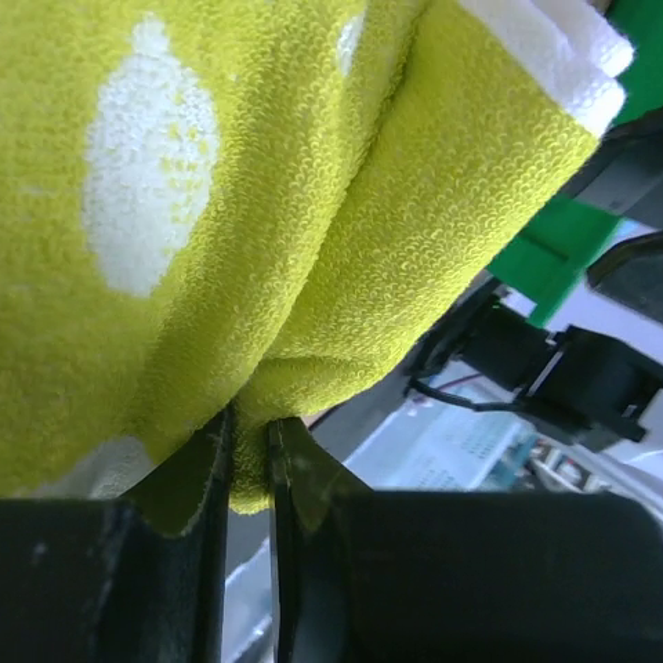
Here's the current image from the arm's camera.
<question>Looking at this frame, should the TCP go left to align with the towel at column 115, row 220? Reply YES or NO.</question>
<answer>YES.</answer>
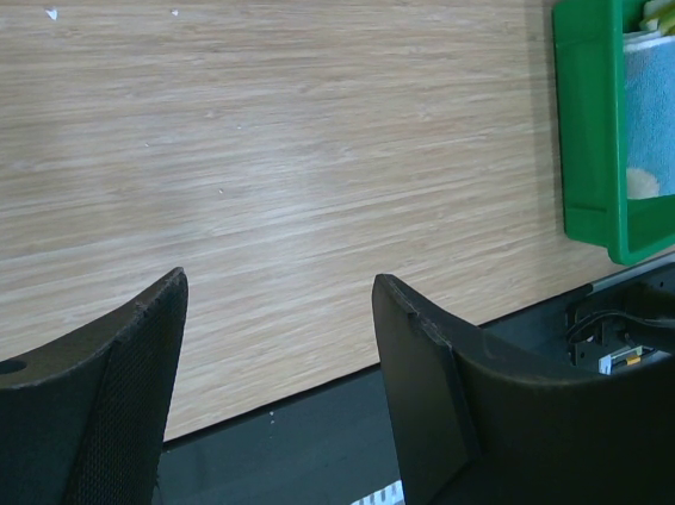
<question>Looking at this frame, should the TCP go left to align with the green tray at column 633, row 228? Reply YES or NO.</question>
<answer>NO.</answer>
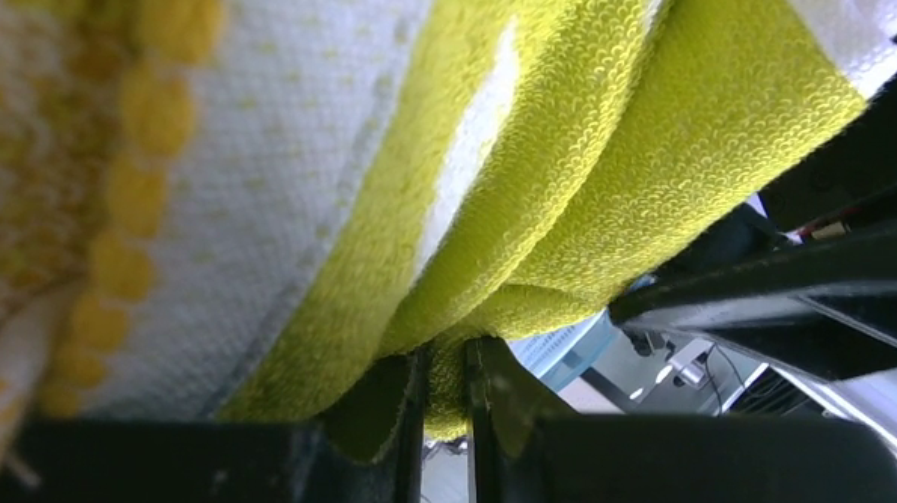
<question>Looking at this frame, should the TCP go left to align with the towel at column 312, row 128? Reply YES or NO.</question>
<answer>YES.</answer>
